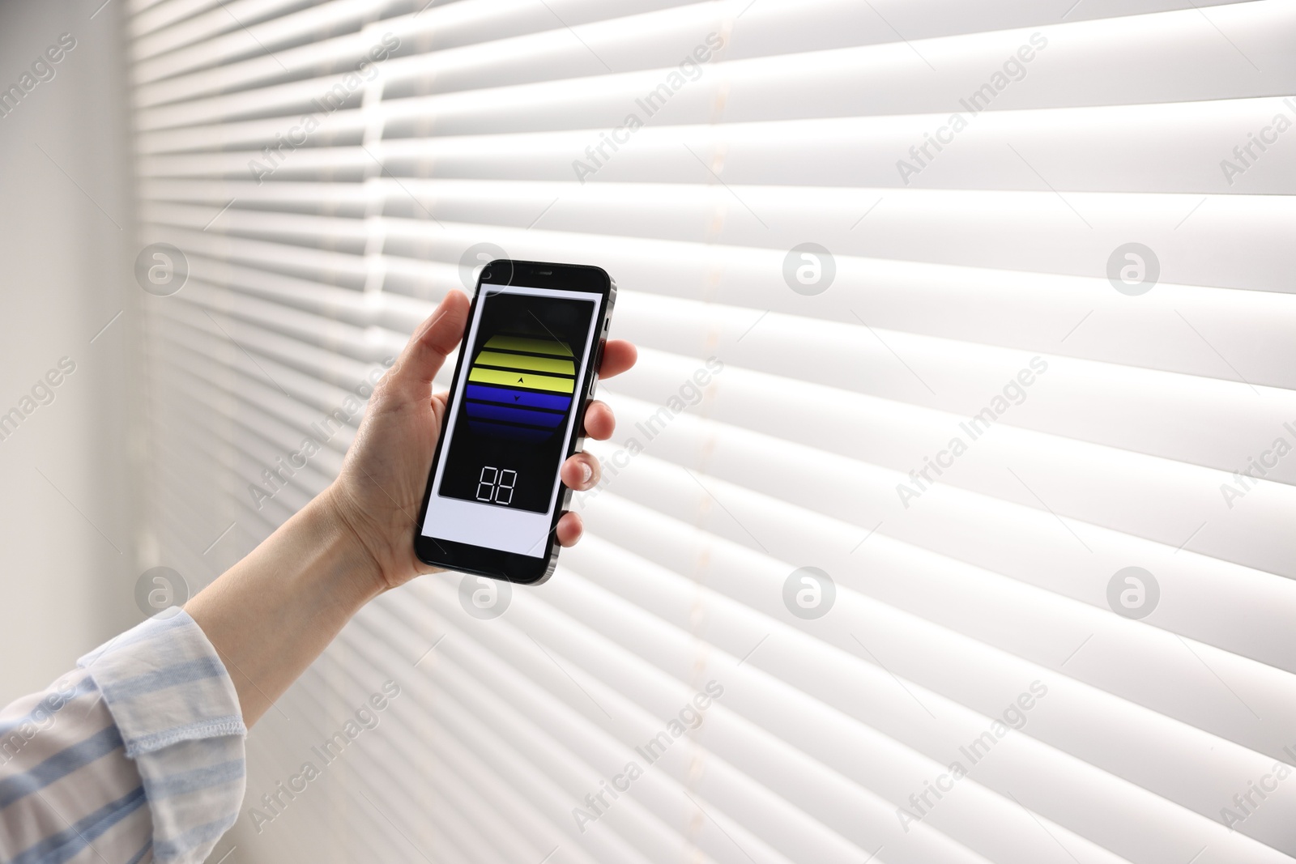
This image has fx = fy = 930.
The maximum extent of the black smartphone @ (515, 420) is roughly 14.5 cm.
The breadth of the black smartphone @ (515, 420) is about 6.2 cm.
